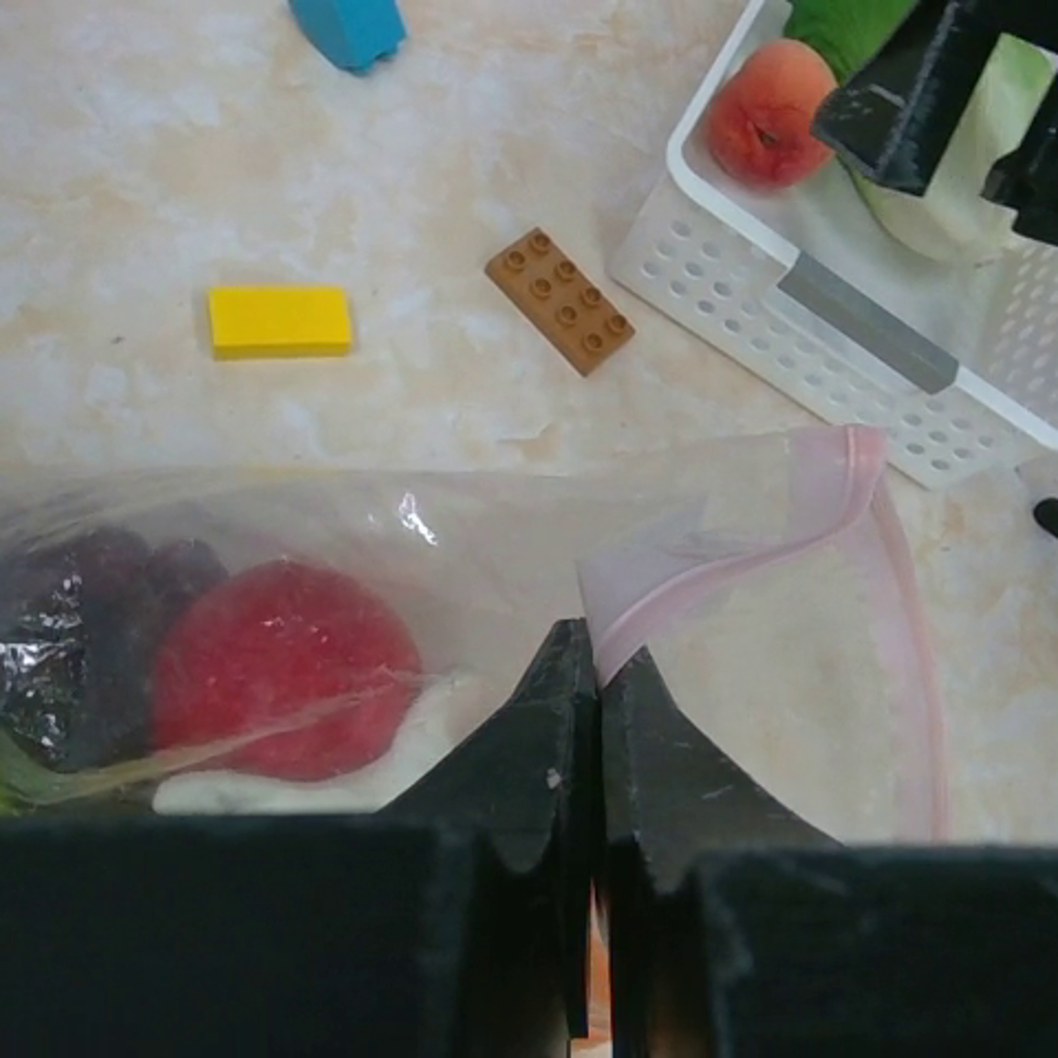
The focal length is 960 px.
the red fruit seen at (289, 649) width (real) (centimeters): 7.7
